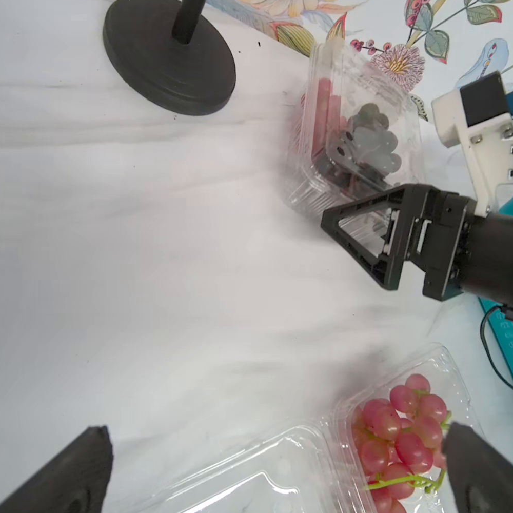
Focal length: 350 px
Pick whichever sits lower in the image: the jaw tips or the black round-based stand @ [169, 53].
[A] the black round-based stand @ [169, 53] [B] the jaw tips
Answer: [B]
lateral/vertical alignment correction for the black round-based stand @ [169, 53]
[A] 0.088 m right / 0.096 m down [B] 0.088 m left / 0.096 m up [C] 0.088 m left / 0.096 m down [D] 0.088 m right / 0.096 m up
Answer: [B]
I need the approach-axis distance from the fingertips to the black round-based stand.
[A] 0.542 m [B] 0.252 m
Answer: [B]
